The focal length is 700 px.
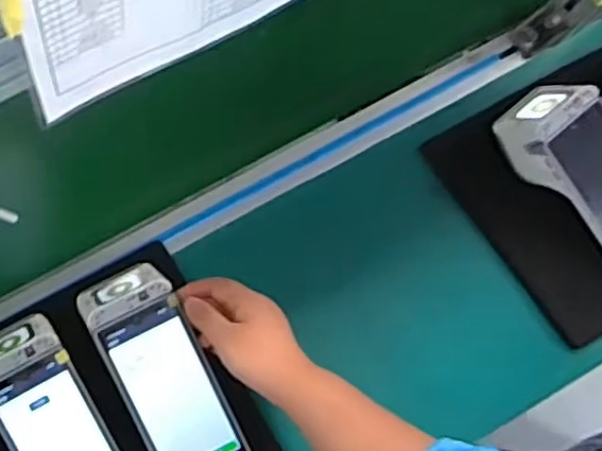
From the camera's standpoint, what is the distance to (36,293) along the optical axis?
0.648 m

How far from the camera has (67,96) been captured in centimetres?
37.3

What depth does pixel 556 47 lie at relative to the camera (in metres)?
0.865

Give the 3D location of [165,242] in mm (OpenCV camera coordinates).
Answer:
(-139, 17, 697)

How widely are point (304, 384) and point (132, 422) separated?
172mm

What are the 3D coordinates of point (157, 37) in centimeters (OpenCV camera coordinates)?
(-8.1, -10.2, 38.8)

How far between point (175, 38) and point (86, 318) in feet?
0.944

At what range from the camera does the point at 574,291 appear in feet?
2.605

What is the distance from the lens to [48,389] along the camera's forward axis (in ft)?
1.839

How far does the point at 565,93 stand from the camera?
2.519 feet

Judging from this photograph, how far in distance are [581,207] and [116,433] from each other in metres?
0.498

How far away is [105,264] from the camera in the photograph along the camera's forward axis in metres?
0.664

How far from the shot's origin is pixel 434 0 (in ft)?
2.915

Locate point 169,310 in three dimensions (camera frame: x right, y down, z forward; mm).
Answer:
(-117, 75, 604)

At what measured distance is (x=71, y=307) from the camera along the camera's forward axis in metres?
0.613
